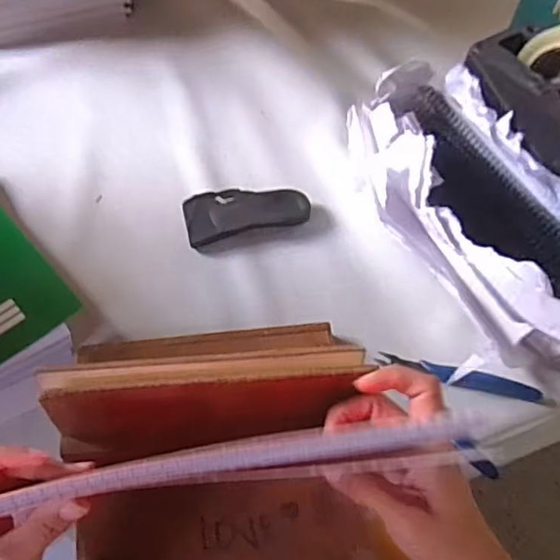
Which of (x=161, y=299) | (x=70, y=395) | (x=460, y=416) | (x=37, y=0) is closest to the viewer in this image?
(x=70, y=395)

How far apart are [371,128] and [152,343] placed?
29.3 centimetres

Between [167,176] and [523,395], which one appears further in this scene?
[167,176]

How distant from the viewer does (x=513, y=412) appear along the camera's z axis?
18.73 inches

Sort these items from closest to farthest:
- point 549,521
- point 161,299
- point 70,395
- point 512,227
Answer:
point 70,395 → point 161,299 → point 512,227 → point 549,521

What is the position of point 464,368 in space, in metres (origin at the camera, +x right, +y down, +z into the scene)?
(0.139, 0.073, 0.469)

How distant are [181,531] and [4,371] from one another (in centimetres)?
19.8

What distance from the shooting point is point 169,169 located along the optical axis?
2.002ft

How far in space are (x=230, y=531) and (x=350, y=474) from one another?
0.368 feet

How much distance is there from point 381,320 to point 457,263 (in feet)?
0.252

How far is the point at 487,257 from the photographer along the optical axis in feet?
1.630

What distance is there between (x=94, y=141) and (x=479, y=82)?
15.08 inches

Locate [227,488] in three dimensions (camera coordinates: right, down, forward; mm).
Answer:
(-39, 153, 399)

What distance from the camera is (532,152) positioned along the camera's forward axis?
0.573 metres

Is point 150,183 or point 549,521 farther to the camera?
point 549,521

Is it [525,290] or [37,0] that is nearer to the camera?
[525,290]

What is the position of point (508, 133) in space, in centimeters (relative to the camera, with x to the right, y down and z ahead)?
(20.0, -12.7, 58.1)

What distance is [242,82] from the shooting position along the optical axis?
69.0 cm

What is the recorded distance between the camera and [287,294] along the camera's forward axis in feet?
1.746

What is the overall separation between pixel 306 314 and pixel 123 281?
0.172 meters

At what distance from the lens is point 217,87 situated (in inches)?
27.00

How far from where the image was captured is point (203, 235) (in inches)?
21.88

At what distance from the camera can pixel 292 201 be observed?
0.575 m
